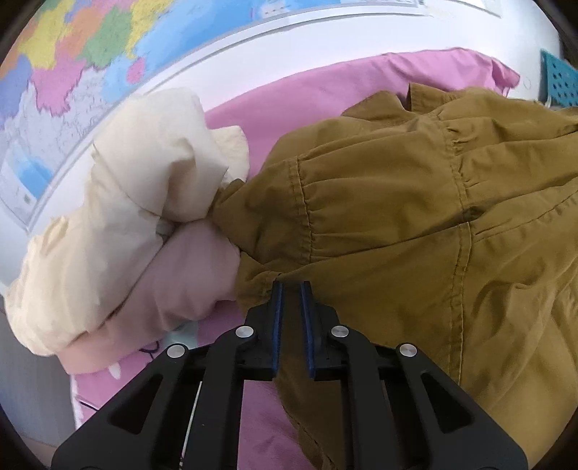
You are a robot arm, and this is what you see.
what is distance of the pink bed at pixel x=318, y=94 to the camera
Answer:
About 23.5 cm.
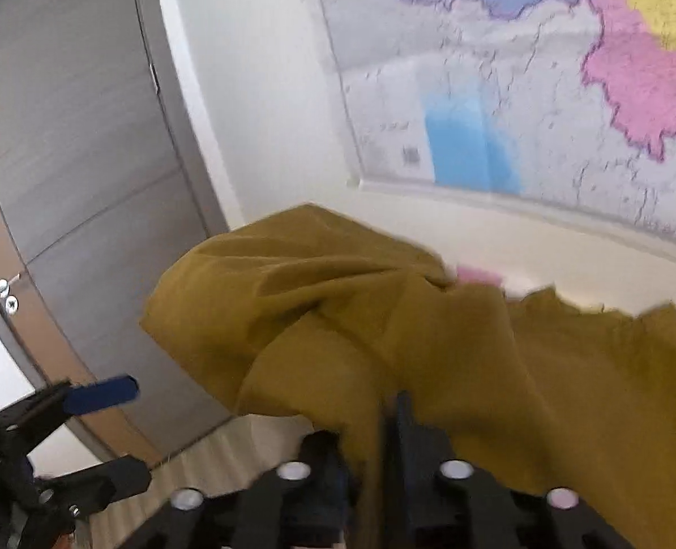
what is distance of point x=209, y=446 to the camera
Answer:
About 139.6 cm.
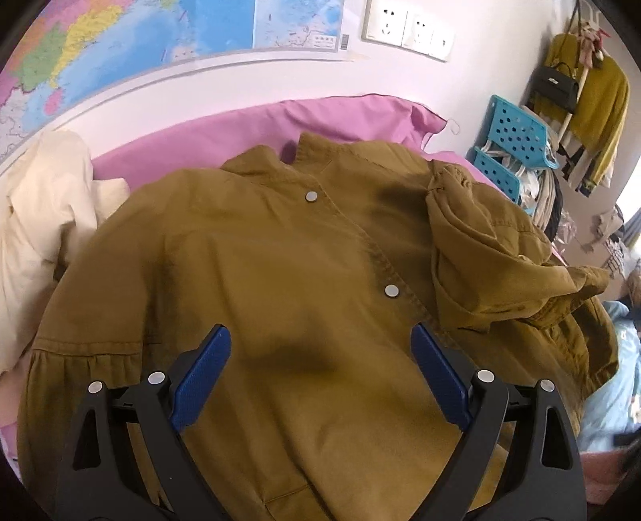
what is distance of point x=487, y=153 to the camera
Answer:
About 67.7 cm.
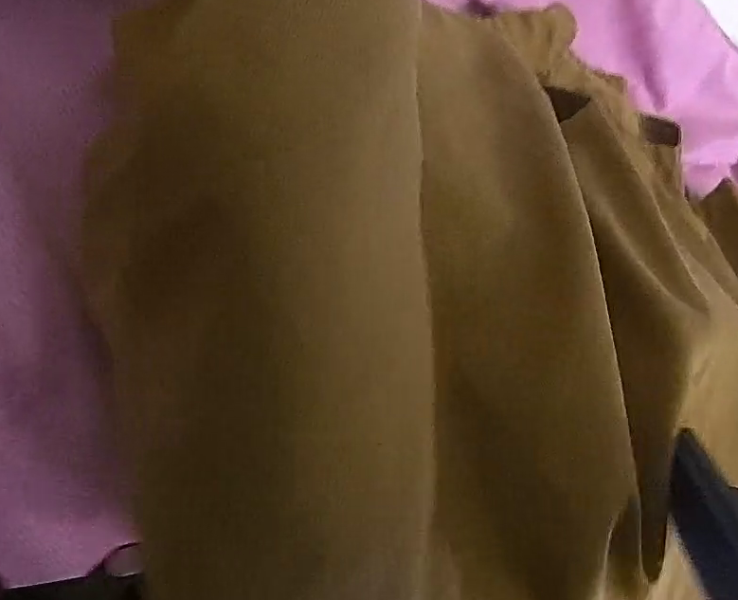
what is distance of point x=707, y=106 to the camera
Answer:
About 41.3 cm.
